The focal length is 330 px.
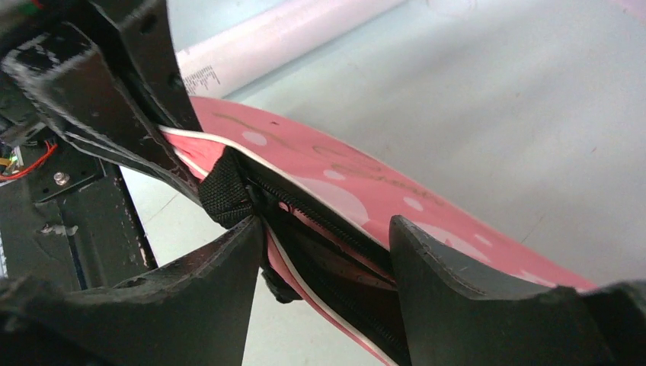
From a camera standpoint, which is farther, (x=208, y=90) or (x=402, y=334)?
(x=208, y=90)

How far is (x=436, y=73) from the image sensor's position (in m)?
0.422

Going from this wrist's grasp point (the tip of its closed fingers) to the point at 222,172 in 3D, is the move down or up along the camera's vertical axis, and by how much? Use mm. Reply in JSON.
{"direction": "up", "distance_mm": 23}

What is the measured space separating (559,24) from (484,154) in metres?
0.267

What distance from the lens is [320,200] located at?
14.6 centimetres

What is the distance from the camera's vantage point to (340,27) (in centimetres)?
43.5

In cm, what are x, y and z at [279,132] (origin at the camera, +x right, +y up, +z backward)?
(-4.2, 4.6, -29.4)

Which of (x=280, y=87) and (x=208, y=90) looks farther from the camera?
(x=280, y=87)

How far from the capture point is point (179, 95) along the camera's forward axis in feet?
0.476

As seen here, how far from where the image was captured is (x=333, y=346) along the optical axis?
284 millimetres

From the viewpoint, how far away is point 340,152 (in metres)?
0.319

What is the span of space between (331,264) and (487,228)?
0.231m

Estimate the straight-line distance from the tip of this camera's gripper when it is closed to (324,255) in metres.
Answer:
0.015

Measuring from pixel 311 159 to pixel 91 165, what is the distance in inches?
10.42

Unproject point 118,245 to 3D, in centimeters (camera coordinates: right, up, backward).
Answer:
(-20.8, -6.2, -32.6)

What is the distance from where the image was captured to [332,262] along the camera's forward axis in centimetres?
15.0

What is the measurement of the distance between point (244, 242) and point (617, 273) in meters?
0.366

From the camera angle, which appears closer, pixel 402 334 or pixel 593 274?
pixel 402 334

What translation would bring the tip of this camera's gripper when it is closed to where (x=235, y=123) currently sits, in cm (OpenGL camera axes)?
(-7.4, 6.8, -12.1)

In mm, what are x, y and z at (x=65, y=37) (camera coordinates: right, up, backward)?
(-76, 43, -95)

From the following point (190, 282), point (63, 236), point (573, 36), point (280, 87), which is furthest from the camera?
point (573, 36)

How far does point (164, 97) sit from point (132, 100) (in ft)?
0.045

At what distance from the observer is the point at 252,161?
5.70 inches

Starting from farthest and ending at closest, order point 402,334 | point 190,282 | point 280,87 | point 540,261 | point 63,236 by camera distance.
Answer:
1. point 280,87
2. point 63,236
3. point 540,261
4. point 402,334
5. point 190,282

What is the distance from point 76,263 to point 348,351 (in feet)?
0.897

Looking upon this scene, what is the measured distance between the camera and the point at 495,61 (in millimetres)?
431

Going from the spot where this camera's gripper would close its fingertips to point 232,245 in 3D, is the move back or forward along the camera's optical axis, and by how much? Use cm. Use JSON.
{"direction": "back", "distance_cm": 4.3}
